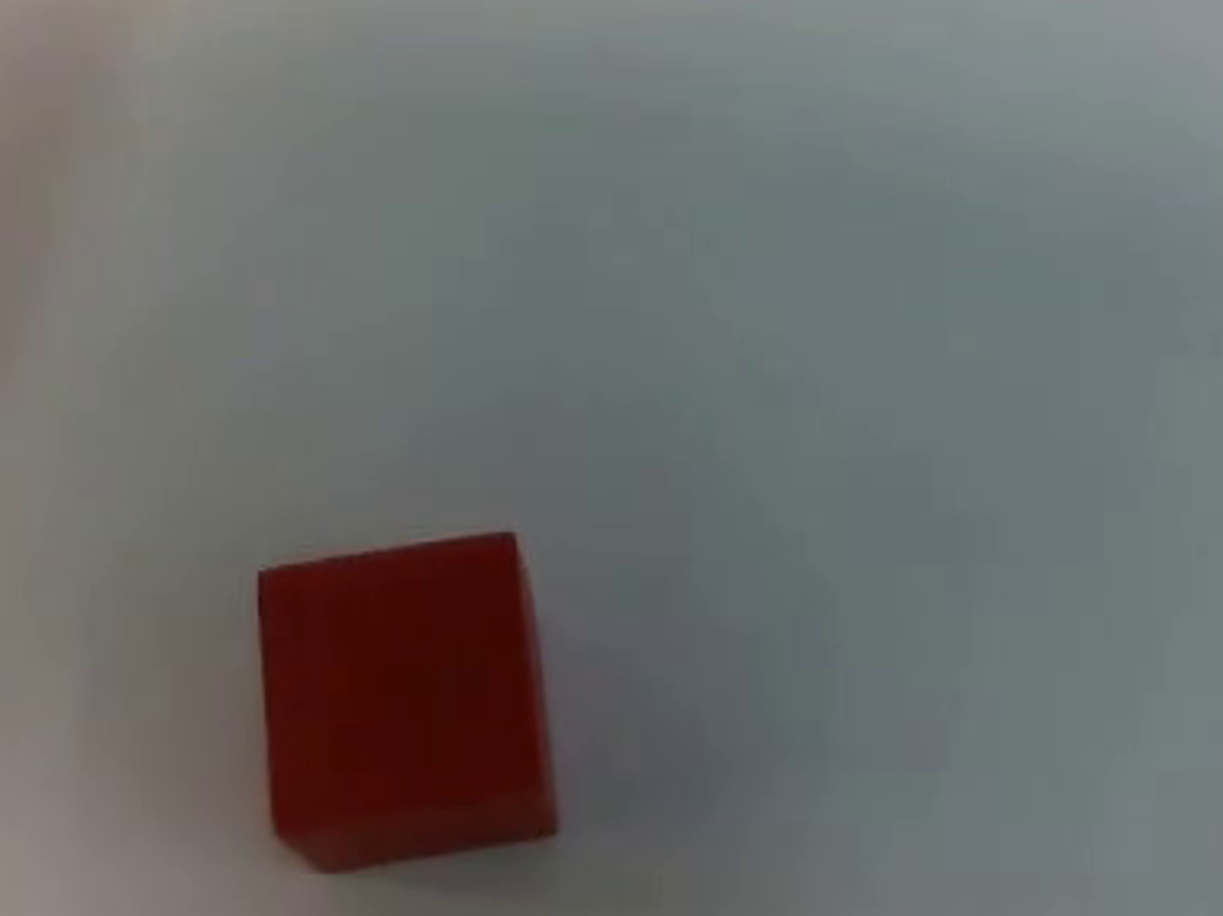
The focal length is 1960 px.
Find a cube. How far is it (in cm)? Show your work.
Location: (408, 698)
Opposite edges: (379, 552), (424, 855)
Size in pixels = √((424 - 379)² + (855 - 552)²) = 306 px
Actual size ≈ 6.1 cm
Distance from the camera = focal length · actual size / size in pixels = 1960 · 6.1 / 306 = 39.1 cm
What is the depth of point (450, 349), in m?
0.439
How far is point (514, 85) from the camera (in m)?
0.466
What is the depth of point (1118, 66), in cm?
46.8
